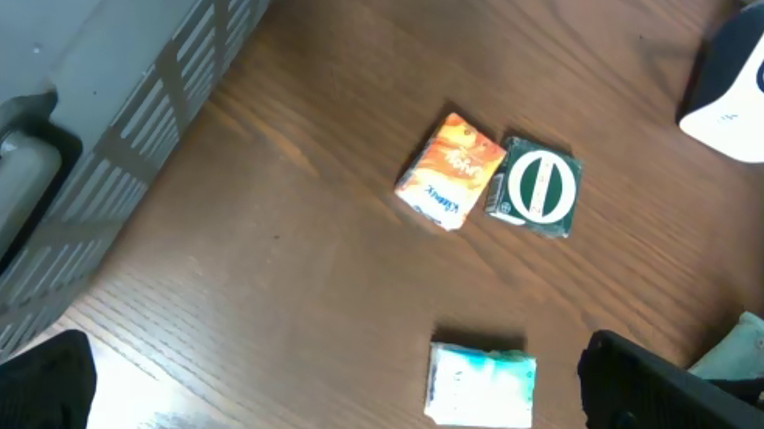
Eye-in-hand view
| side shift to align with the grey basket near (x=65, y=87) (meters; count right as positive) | -0.089 |
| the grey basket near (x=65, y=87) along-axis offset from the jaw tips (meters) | 0.094 |
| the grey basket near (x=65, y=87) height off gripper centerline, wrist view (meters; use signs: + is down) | -0.027 |
